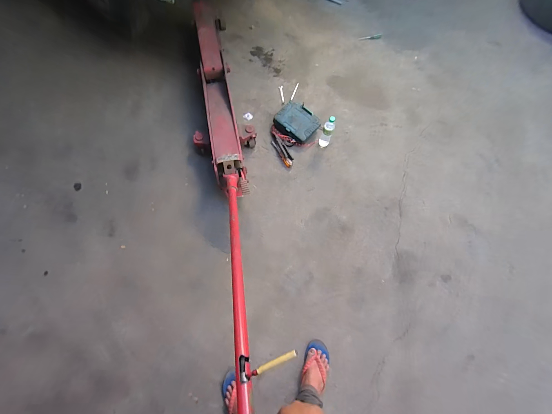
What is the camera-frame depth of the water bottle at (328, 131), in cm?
142.5
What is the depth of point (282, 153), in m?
1.462
